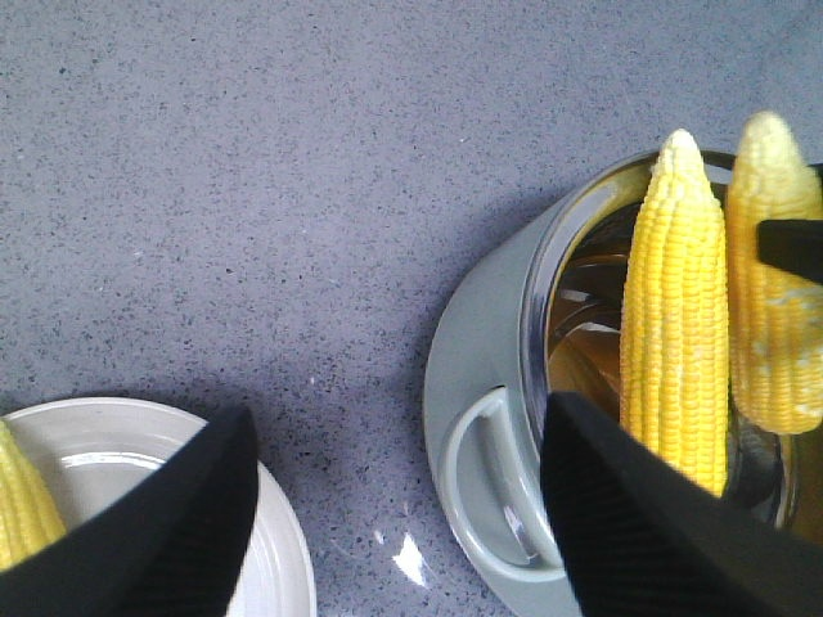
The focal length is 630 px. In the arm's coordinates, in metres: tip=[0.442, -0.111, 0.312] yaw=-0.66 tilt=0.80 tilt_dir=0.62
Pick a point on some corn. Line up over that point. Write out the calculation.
Corn: at (776, 305)
Where the gripper would land: (257, 499)
Error right in the image: about 0.225 m
Error up in the image: about 0.087 m
Image right, in the arm's axes = (cos(yaw), sin(yaw)) = (cos(-0.66), sin(-0.66)) = (0.790, -0.613)
Image up, in the arm's axes = (-sin(yaw), cos(yaw)) = (0.613, 0.790)
Move = error right * image right + error up * image up = 0.225 * (0.790, -0.613) + 0.087 * (0.613, 0.790) = (0.231, -0.069) m
New position = tip + move = (0.442, -0.111) + (0.231, -0.069) = (0.673, -0.180) m
Length of the move = sqrt(0.231^2 + (-0.069)^2) = 0.241 m
Lined up before moving (within 0.02 m)? 0.241 >= 0.02, so no
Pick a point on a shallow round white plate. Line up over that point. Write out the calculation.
Shallow round white plate: at (93, 446)
Where the gripper would land: (257, 499)
Error right in the image: about -0.079 m
Error up in the image: about 0.021 m
Image right, in the arm's axes = (cos(yaw), sin(yaw)) = (cos(-0.66), sin(-0.66)) = (0.790, -0.613)
Image up, in the arm's axes = (-sin(yaw), cos(yaw)) = (0.613, 0.790)
Move = error right * image right + error up * image up = -0.079 * (0.790, -0.613) + 0.021 * (0.613, 0.790) = (-0.050, 0.065) m
New position = tip + move = (0.442, -0.111) + (-0.050, 0.065) = (0.392, -0.046) m
Length of the move = sqrt((-0.050)^2 + 0.065^2) = 0.082 m
Lined up before moving (within 0.02 m)? 0.082 >= 0.02, so no
